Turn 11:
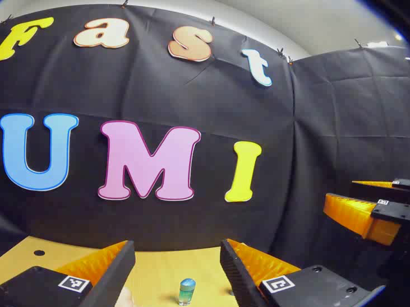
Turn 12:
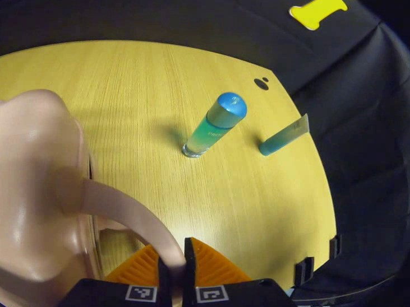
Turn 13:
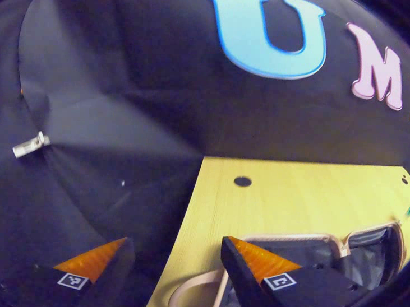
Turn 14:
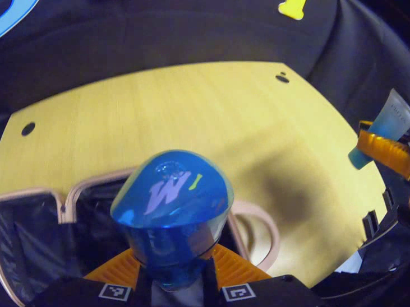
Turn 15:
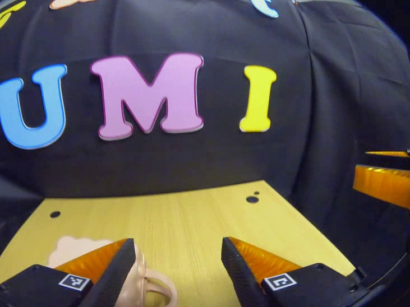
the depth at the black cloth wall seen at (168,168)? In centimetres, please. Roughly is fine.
Approximately 69 cm.
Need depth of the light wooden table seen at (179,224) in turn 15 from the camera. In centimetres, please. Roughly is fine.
Approximately 57 cm.
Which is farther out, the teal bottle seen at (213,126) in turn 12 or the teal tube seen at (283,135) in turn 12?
The teal tube.
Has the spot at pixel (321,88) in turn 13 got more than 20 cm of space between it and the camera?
Yep.
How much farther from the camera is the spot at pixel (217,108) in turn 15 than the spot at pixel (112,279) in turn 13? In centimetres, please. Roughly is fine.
57 cm.
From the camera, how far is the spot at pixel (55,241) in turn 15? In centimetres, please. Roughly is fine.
Approximately 38 cm.
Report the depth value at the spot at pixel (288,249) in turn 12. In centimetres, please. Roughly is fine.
Approximately 31 cm.
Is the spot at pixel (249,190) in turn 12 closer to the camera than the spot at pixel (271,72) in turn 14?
Yep.
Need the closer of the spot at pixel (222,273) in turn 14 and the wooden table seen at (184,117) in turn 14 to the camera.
The spot at pixel (222,273) in turn 14.
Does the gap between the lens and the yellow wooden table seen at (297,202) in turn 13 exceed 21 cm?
Yep.
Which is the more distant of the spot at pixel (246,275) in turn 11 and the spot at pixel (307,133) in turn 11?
The spot at pixel (307,133) in turn 11.
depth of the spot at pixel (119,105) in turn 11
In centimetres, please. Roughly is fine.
Approximately 57 cm.
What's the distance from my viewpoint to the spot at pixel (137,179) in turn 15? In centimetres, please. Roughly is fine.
Approximately 67 cm.
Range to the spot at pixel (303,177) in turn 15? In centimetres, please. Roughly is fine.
Approximately 88 cm.
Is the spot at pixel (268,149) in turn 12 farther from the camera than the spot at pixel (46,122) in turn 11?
Nope.
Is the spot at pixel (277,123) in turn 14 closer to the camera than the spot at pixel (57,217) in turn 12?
Nope.
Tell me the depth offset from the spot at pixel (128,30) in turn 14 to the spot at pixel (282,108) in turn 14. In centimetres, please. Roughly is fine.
Approximately 17 cm.
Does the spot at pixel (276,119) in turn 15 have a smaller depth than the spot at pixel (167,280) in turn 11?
Nope.
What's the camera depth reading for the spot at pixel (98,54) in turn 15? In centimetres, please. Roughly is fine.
Approximately 43 cm.
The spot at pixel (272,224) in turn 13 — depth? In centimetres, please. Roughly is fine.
Approximately 36 cm.
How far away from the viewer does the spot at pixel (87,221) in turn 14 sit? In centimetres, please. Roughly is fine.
Approximately 20 cm.
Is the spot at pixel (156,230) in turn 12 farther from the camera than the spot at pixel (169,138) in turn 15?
Nope.
